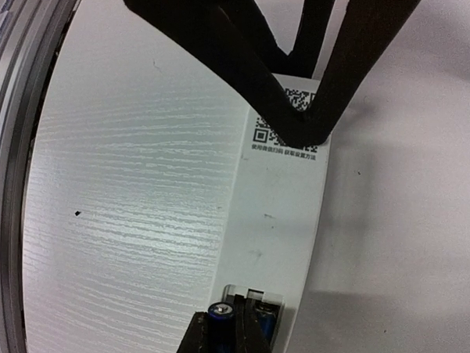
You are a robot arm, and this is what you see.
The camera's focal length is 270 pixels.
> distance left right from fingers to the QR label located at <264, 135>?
right by 17 mm
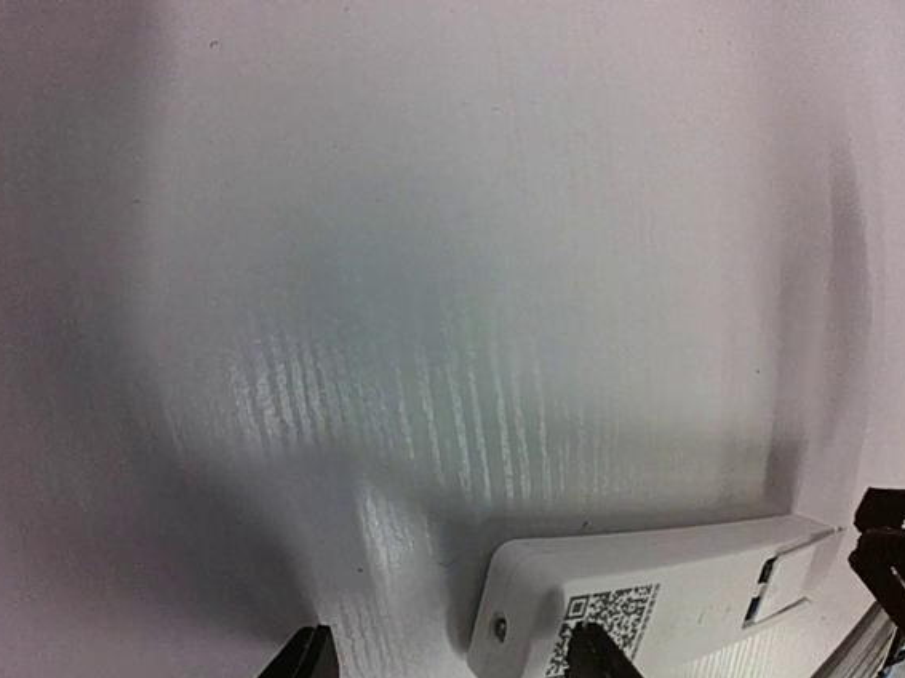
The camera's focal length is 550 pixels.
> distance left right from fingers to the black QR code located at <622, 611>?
right by 37 mm
